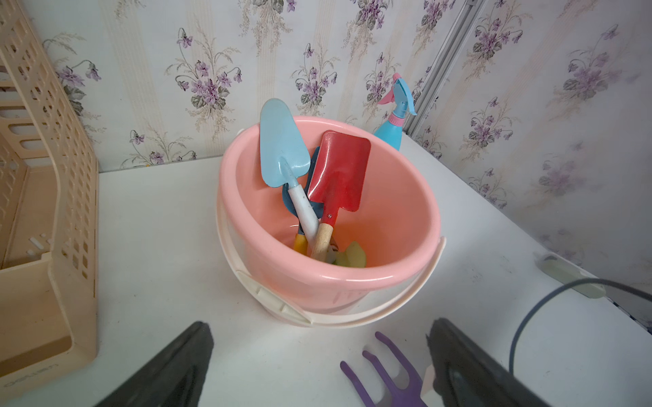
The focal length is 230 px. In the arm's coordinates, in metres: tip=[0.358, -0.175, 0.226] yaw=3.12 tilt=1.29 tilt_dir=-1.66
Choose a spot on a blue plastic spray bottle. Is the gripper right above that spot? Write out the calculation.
Blue plastic spray bottle: at (390, 132)
Going straight down, the gripper lands: below the picture
Gap right in the picture ≈ 0.165 m
Gap up in the picture ≈ 0.401 m
Picture right, in the arm's axes = (cos(yaw), sin(yaw)) = (cos(3.12), sin(3.12)) = (-1.000, 0.022)
Picture up, in the arm's axes = (-sin(yaw), cos(yaw)) = (-0.022, -1.000)
Move = gap right × picture right + gap up × picture up = 0.165 × (-1.000, 0.022) + 0.401 × (-0.022, -1.000) = (-0.174, -0.397) m
Goal = tip + move = (0.358, -0.175) + (-0.174, -0.397) = (0.184, -0.572) m
Distance to move = √((-0.174)² + (-0.397)²) = 0.433 m
Lined up (within 0.02 m)? 0.433 ≥ 0.02, so no
